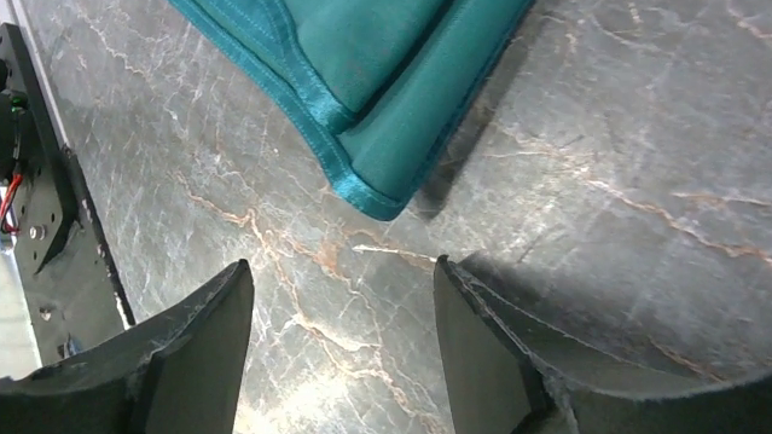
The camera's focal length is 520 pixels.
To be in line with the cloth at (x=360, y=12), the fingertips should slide 0.5cm right.
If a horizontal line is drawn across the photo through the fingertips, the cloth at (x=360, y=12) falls above it.
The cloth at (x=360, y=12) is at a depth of 14.7cm.
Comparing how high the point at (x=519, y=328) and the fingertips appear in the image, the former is lower.
